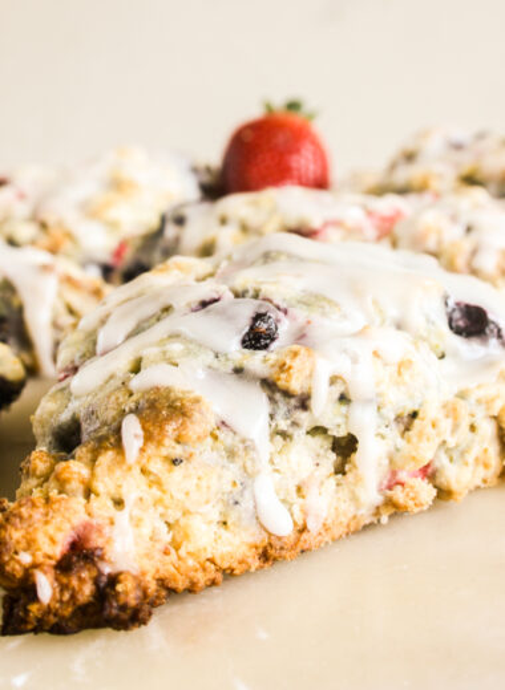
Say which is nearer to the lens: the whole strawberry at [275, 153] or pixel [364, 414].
Pixel [364, 414].
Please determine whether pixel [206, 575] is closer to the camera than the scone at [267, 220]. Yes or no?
Yes
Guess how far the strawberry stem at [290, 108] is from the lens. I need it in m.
Depth: 0.436 metres.
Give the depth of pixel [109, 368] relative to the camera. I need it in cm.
30.6 centimetres, roughly.
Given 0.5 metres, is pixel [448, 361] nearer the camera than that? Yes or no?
Yes
